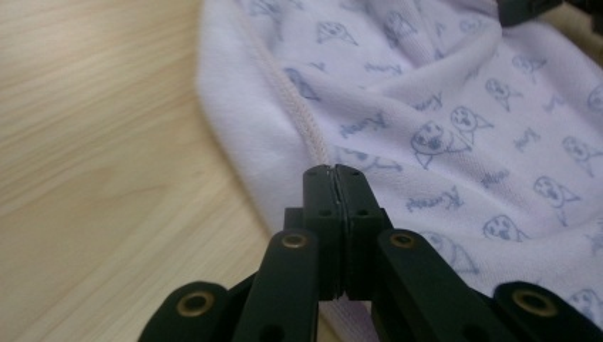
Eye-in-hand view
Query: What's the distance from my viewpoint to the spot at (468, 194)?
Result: 14.7 cm
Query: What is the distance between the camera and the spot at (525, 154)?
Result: 18.5 cm
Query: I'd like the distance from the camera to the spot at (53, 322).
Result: 9.5 cm
